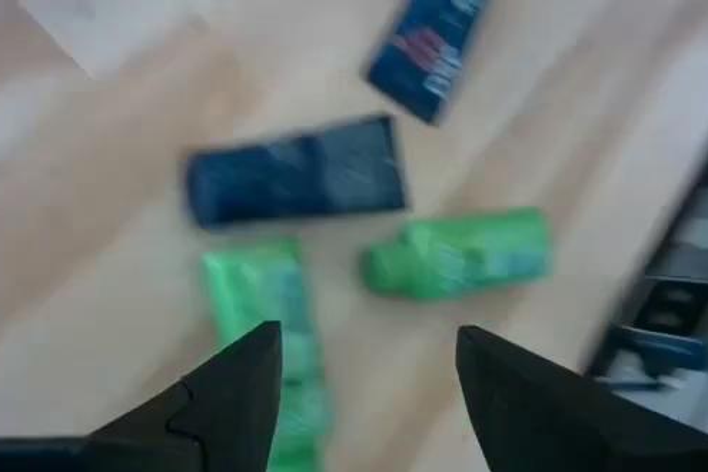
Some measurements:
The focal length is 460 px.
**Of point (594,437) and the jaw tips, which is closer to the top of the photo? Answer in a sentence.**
The jaw tips are closer to the top edge than point (594,437).

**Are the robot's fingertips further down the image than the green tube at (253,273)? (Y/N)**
Y.

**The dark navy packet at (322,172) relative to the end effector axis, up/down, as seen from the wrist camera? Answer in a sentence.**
The dark navy packet at (322,172) is 2.7 cm up.

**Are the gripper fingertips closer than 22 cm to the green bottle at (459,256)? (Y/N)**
Y

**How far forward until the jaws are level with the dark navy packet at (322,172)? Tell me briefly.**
Roughly 8.2 cm.

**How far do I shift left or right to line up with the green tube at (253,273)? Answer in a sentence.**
That's 3.6 cm left.

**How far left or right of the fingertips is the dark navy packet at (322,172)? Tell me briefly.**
Roughly 1.3 cm left.

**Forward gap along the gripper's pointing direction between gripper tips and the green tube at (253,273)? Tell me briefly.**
5.4 cm from the fingertips.

